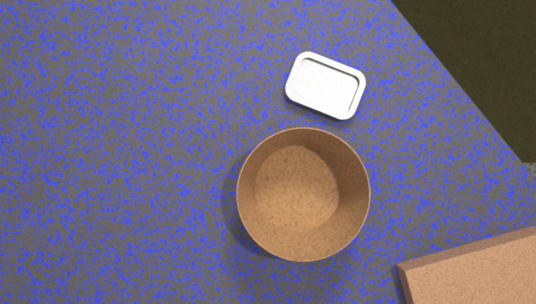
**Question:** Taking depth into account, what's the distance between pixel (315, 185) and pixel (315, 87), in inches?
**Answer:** 4.8

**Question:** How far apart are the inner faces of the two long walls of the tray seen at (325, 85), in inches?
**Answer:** 2.0

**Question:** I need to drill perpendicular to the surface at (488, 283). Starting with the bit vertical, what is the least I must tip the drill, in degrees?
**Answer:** 0

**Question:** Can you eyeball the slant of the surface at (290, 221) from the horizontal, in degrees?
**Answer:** 0

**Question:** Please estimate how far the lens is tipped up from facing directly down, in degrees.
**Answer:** 0

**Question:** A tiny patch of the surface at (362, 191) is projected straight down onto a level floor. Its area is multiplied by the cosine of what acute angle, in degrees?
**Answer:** 79

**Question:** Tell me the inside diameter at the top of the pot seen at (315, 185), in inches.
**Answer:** 5.5

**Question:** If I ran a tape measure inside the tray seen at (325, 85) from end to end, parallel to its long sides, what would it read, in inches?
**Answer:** 3.1

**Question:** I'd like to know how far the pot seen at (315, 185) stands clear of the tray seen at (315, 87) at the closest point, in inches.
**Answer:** 1.6

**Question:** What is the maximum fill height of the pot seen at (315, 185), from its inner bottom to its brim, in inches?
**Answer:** 2.9

